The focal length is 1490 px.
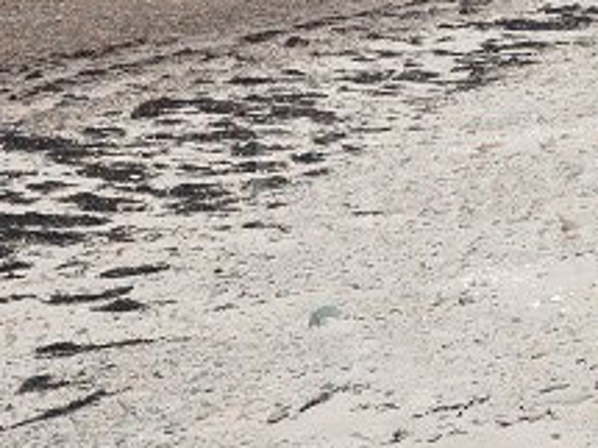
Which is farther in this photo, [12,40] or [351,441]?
[12,40]

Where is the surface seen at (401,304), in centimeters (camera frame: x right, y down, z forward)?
(47, 37, 681)

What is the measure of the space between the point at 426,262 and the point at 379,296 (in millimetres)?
591

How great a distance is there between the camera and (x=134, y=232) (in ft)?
28.9

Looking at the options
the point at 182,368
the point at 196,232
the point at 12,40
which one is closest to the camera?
the point at 182,368

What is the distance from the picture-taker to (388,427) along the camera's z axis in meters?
5.28

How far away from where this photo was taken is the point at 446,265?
24.2 feet

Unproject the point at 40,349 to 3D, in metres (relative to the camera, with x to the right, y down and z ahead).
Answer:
(-1.12, 0.54, 6.76)

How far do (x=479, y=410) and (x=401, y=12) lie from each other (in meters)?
16.8

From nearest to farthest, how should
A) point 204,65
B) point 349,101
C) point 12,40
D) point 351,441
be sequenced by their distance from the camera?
1. point 351,441
2. point 349,101
3. point 204,65
4. point 12,40

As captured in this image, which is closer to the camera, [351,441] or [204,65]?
[351,441]

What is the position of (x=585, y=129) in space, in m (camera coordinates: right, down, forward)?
(2.06, -0.68, 10.57)

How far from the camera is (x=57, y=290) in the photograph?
7.70 metres

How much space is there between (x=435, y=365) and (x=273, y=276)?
185cm

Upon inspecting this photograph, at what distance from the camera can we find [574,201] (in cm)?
834

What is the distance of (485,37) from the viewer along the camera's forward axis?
17.9 metres

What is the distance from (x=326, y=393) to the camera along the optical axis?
5.70 m

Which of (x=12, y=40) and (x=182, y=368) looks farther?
(x=12, y=40)

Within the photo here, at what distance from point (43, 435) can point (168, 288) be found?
2.00m

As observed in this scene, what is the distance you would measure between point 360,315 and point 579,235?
4.91ft

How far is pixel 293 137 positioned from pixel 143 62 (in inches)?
208

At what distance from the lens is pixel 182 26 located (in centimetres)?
2104

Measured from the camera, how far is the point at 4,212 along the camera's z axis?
9.46 m
